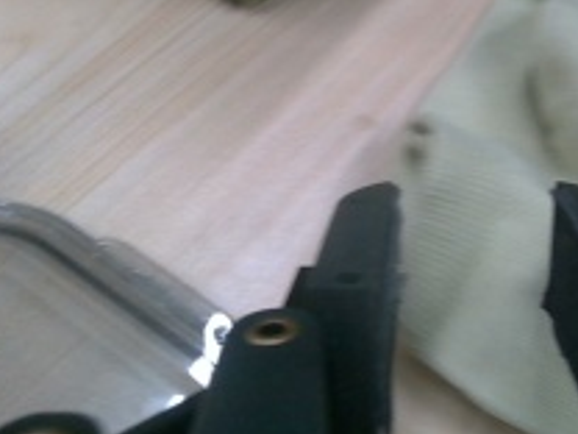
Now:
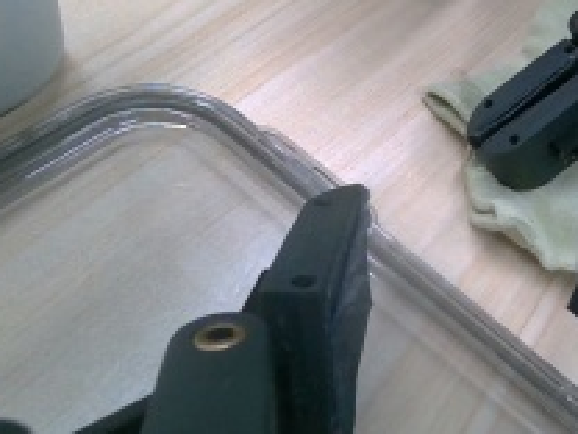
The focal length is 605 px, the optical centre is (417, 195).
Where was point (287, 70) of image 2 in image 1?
[143, 150]
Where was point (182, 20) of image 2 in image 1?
[4, 102]
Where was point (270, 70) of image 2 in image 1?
[121, 153]
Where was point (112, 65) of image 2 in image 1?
out of view
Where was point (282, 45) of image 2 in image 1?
[136, 117]
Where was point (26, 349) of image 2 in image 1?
out of view
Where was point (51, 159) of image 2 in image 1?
out of view
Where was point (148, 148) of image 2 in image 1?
out of view
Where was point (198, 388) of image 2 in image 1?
on the gripper
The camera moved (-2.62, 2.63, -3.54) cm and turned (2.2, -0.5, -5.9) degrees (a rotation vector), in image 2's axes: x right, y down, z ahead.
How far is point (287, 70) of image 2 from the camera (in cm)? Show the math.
Same point in image 1: (143, 150)
Lens distortion: small
Without the rotation = (143, 150) rotated by (-2.2, 0.5, 5.9) degrees = (155, 146)
Shift in x = 155 − 287 = -132 px
Pixels from centre = 155 − 417 = -262 px
Depth = (focal length × move right − pixels from centre × move ahead) ÷ shift = (605 × (-2.62) − (-262) × (-3.54)) ÷ (-132) = (-1585.1 − 927.48) ÷ (-132) = -2512.58 ÷ (-132) = 19.0 cm
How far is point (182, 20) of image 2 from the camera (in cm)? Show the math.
Same point in image 1: (4, 102)
Lens distortion: small
Without the rotation = (4, 102) rotated by (-2.2, 0.5, 5.9) degrees = (25, 85)
Shift in x = 25 − 182 = -157 px
Pixels from centre = 25 − 417 = -392 px
Depth = (focal length × move right − pixels from centre × move ahead) ÷ shift = (605 × (-2.62) − (-392) × (-3.54)) ÷ (-157) = (-1585.1 − 1387.68) ÷ (-157) = -2972.78 ÷ (-157) = 18.9 cm
